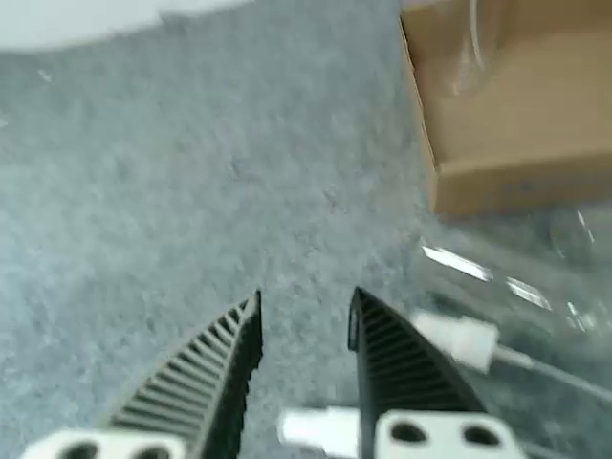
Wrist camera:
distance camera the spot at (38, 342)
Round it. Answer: about 32cm
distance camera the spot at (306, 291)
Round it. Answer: about 27cm
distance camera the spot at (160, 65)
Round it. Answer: about 42cm
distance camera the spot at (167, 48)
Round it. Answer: about 44cm
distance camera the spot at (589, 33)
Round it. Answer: about 30cm
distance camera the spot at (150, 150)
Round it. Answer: about 37cm
